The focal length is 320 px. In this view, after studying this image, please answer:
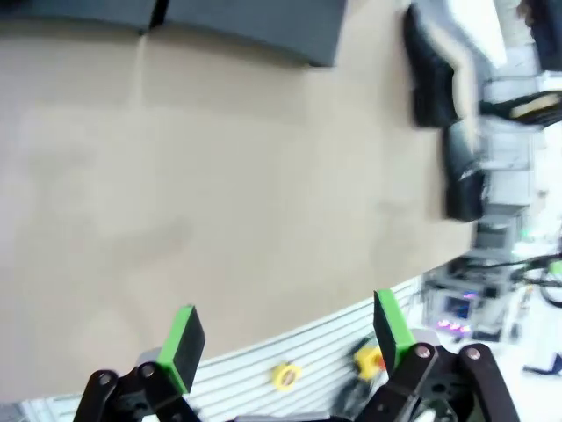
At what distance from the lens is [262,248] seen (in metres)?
0.401

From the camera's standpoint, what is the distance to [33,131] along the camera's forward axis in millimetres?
227

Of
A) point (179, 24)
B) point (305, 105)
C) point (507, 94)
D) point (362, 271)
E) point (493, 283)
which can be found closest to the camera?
point (179, 24)

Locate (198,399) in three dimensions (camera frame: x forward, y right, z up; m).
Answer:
(0.510, -0.156, -0.338)

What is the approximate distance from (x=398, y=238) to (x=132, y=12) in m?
0.563

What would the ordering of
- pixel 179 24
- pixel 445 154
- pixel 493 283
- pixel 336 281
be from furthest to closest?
pixel 493 283 → pixel 445 154 → pixel 336 281 → pixel 179 24

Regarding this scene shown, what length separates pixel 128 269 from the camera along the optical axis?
0.983 ft

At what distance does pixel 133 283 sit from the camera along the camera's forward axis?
304mm

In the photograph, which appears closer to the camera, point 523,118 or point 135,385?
point 135,385

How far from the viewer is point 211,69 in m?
0.331

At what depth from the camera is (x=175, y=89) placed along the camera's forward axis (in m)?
0.310

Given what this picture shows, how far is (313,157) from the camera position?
437 mm

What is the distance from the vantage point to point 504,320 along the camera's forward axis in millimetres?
2175

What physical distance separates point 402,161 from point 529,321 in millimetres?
2659

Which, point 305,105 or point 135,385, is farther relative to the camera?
point 305,105

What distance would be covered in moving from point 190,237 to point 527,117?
3.439 metres

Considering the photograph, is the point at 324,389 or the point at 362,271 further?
the point at 324,389

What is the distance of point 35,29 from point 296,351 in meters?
0.705

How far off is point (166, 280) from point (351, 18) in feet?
1.586

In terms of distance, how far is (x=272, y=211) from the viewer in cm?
40.4

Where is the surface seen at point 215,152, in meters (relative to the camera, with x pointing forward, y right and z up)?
(0.348, -0.075, 0.072)

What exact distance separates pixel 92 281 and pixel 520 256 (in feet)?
9.384

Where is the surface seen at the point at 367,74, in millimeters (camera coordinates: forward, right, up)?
(490, 143, 239)
